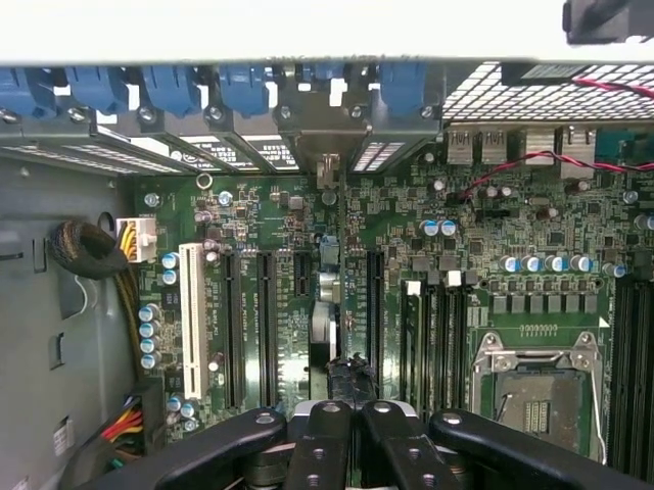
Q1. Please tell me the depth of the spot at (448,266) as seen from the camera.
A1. ~22.6 centimetres

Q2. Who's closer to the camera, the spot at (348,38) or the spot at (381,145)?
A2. the spot at (348,38)

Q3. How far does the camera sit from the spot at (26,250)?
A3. ~15.6 centimetres

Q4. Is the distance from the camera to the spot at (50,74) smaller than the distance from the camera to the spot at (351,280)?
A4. yes

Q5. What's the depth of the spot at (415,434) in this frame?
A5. ~9.3 centimetres

